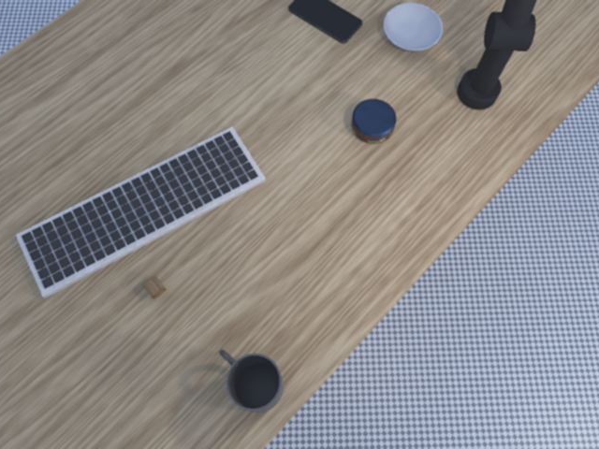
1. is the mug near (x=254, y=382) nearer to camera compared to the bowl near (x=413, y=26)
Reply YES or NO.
YES
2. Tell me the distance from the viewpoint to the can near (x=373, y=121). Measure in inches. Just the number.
40
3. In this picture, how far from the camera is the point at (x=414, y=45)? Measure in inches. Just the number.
44
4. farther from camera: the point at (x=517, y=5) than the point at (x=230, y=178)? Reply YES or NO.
NO
